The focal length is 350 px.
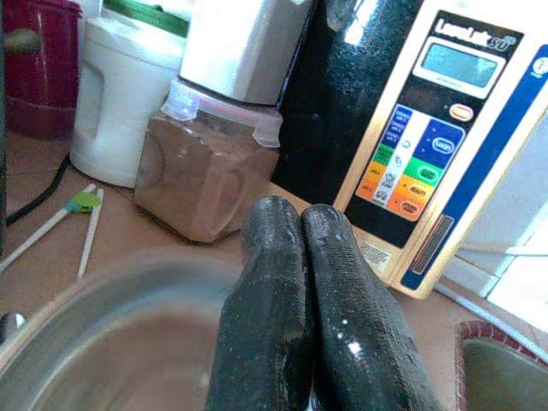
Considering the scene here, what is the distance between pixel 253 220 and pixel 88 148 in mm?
347

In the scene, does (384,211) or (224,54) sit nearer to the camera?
(224,54)

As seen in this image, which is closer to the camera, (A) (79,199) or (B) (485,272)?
(A) (79,199)

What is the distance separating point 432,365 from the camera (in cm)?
31.7

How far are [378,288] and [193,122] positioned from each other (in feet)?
0.910

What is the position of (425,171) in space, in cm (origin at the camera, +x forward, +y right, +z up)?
(33.2, 14.3, 3.1)

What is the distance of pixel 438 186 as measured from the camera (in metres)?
0.330

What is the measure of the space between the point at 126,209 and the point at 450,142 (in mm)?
325

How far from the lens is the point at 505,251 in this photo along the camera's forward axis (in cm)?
45.6

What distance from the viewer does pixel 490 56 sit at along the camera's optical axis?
11.61 inches

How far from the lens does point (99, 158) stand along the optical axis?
37.0cm

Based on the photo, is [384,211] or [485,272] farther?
[485,272]

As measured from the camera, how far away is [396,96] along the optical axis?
32.9 centimetres

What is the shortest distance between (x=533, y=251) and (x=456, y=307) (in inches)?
5.11

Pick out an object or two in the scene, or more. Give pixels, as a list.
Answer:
- blurred bowl (95, 343)

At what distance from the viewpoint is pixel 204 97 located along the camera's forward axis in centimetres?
30.5

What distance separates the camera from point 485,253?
0.473m

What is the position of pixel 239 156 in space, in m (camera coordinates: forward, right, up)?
(0.313, -0.033, 0.043)
